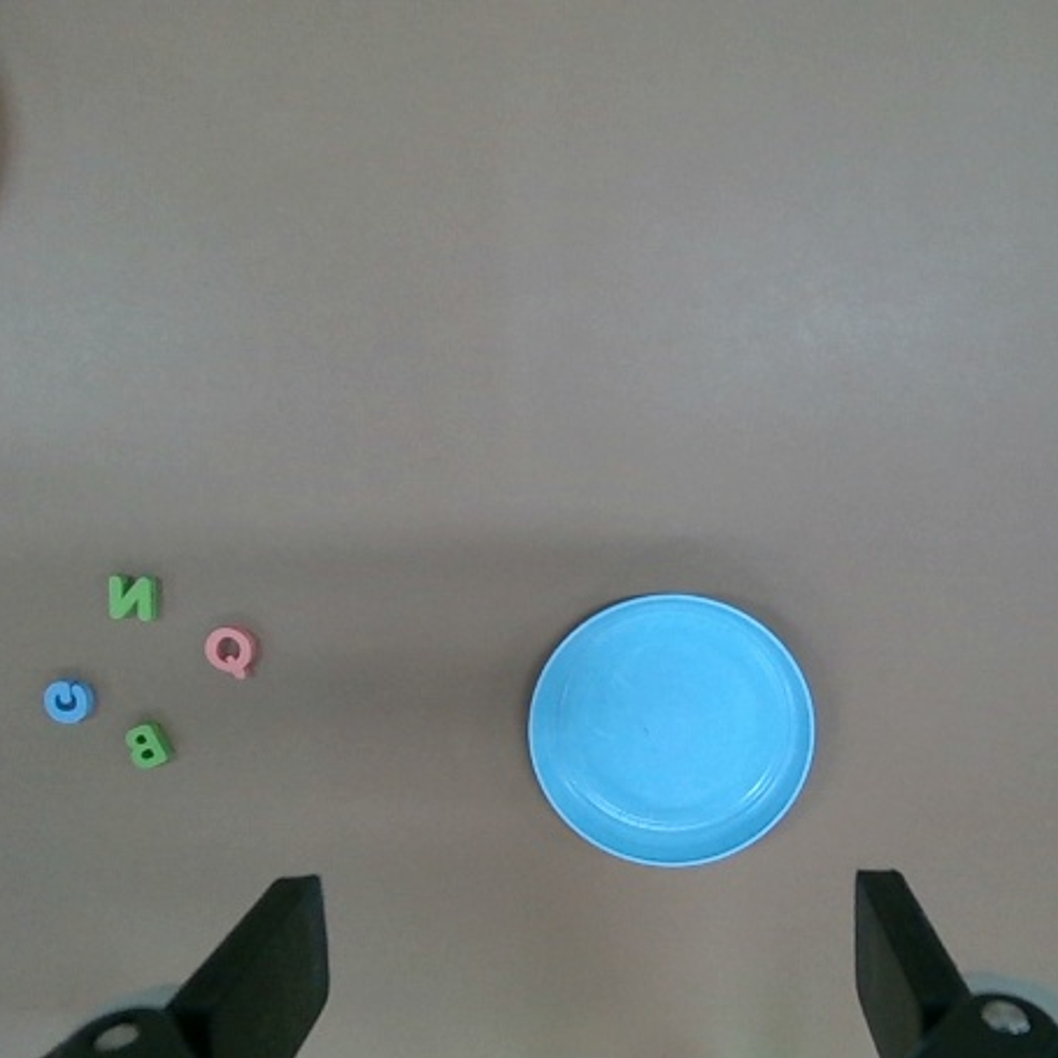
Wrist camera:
breadth of the blue plate - 19.6 centimeters
the small green letter at (129,594) to the blue plate at (673,710) dist - 39.4 centimeters
the small green letter at (129,594) camera range - 63.3 centimeters
